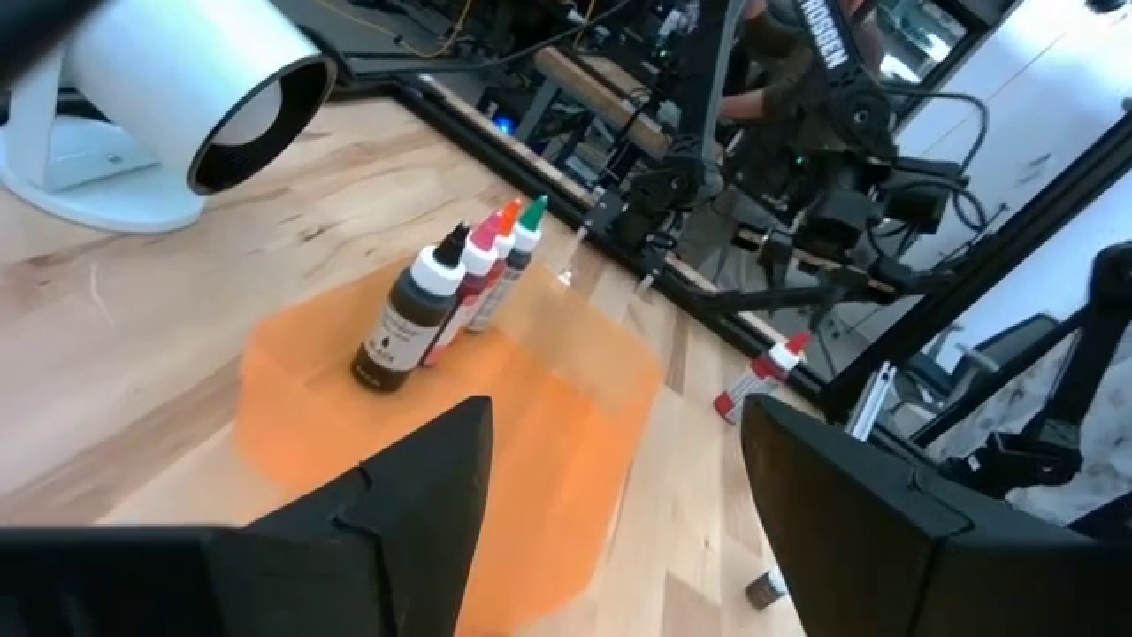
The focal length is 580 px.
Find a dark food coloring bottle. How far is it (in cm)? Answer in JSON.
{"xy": [421, 294], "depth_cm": 32.4}
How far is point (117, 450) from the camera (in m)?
0.255
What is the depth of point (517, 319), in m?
0.495
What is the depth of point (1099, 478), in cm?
203.1
